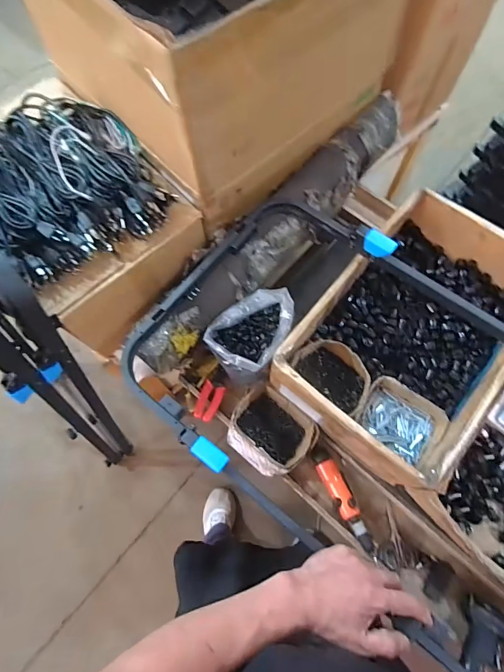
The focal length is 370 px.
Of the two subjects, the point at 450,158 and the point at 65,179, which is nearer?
the point at 65,179

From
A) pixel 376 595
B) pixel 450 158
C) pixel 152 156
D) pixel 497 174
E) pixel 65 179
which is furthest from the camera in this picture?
pixel 450 158

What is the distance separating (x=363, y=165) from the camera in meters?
0.86

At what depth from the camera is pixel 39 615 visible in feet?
4.52

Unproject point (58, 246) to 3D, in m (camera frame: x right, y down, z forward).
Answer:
(-0.345, -0.160, 0.660)

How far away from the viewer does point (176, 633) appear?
39.9 centimetres

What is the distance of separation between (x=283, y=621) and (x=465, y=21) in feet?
3.99

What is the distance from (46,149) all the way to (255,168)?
389mm

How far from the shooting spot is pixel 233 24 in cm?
47.7

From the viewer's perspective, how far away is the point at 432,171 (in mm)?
2192

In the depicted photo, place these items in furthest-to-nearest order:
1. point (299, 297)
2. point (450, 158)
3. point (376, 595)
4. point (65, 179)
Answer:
point (450, 158)
point (299, 297)
point (65, 179)
point (376, 595)

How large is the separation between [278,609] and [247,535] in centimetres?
94.7

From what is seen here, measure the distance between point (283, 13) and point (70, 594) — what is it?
1831mm

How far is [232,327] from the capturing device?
76.7 cm

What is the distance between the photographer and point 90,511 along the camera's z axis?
1.41 metres

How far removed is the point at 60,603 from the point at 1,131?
157.2 centimetres

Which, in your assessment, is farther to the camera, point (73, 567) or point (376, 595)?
point (73, 567)

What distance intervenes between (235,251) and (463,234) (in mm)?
504

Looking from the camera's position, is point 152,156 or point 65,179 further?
point 152,156

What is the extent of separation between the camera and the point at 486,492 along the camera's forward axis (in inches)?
28.98

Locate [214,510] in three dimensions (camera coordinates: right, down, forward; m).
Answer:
(-0.134, 0.623, 1.323)

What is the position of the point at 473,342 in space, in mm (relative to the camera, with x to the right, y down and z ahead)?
(477, 14, 797)

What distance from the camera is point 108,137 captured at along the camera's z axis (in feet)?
2.47
